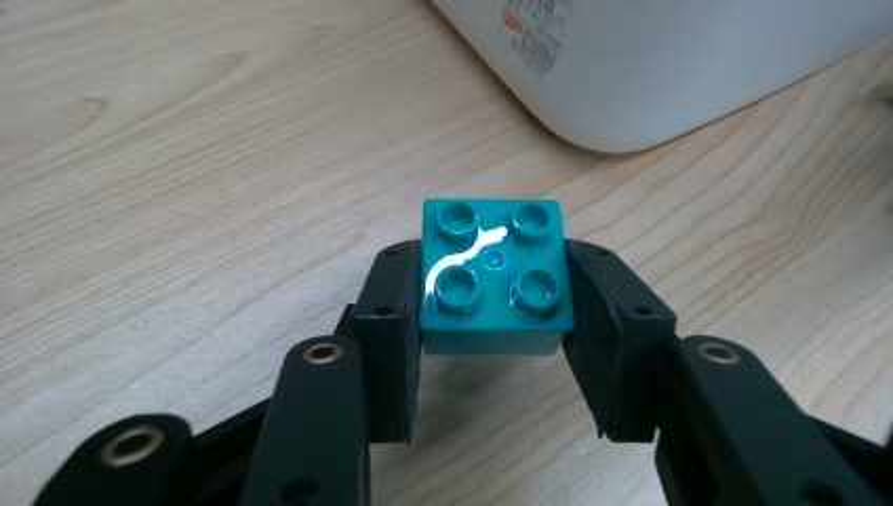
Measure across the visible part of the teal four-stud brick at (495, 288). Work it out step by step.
Actual size ≈ 3.4 cm
Endpoints: (495, 199), (495, 353)
Apparent size = 353 - 199 = 154 px
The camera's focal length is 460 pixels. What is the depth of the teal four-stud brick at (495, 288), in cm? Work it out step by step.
Distance = focal length * actual size / apparent size = 460 * 3.4 / 154 = 10.2 cm
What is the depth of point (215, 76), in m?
0.168
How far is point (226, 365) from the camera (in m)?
0.121
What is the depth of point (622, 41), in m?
0.119
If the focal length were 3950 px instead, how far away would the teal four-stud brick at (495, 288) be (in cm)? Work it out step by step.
Distance = focal length * actual size / apparent size = 3950 * 3.4 / 154 = 87.2 cm
